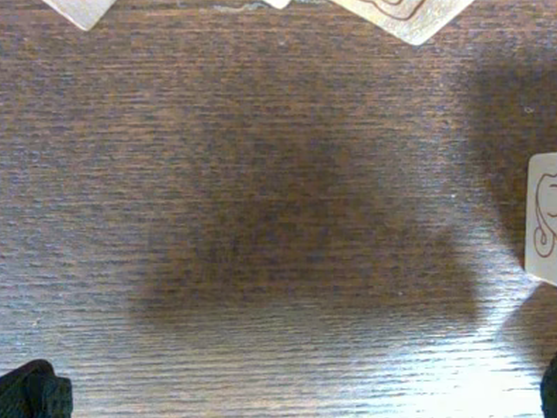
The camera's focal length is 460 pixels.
what depth is point (x=208, y=61) at
(Unit: centimeters)
10.9 cm
What's the depth to point (x=168, y=175)? (Unit: centimeters)
11.1 cm
Measure the straight-line distance from point (x=504, y=389) to point (x=158, y=396). (Unit: centimeters)
9.0 cm
From the camera, how far is point (x=246, y=330)? (Unit: centimeters)
11.5 cm
